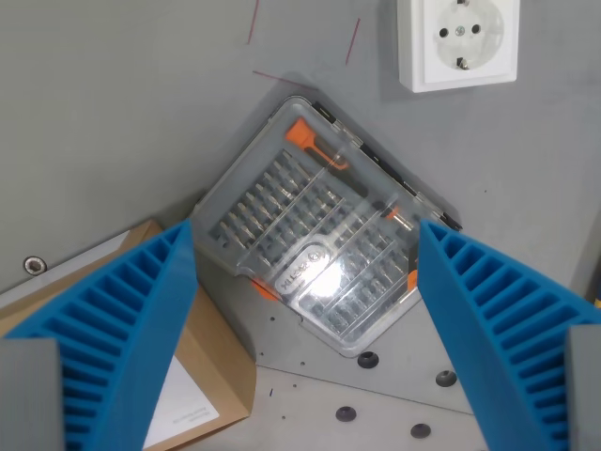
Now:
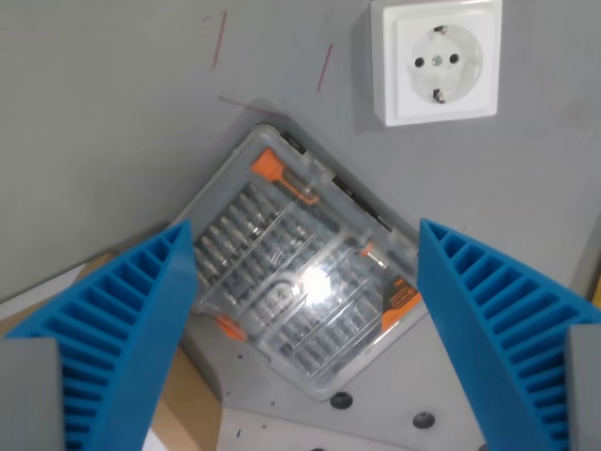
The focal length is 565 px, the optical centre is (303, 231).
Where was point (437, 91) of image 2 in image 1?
[460, 59]
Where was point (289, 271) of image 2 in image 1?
[320, 234]
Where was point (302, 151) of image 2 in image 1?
[332, 120]
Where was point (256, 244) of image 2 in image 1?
[289, 209]
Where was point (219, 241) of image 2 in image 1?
[254, 206]
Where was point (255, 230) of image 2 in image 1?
[289, 195]
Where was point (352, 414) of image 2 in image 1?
[378, 373]
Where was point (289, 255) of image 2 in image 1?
[320, 218]
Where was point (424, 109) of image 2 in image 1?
[449, 76]
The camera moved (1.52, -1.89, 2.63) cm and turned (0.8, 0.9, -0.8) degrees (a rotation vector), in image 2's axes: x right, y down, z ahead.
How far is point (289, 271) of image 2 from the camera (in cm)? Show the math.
In image 1: (320, 234)
Lens distortion: small
Corrected for the turn = (320, 234) rotated by (-0.8, -0.9, 0.8) degrees = (311, 242)
Parallax in y = 242 - 271 = -29 px
Pixels from centre = 242 - 231 = 11 px
Depth = (focal length * move down - pixels from centre * move ahead) / parallax = (565 * (-1.89) - 11 * 2.63) / (-29) = (-1067.85 - 28.93) / (-29) = -1096.78 / (-29) = 37.8 cm
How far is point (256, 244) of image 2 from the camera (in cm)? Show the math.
In image 1: (289, 209)
Lens distortion: small
Corrected for the turn = (289, 209) rotated by (-0.8, -0.9, 0.8) degrees = (280, 217)
Parallax in y = 217 - 244 = -27 px
Pixels from centre = 217 - 231 = -14 px
Depth = (focal length * move down - pixels from centre * move ahead) / parallax = (565 * (-1.89) - (-14) * 2.63) / (-27) = (-1067.85 - (-36.82)) / (-27) = -1031.03 / (-27) = 38.2 cm
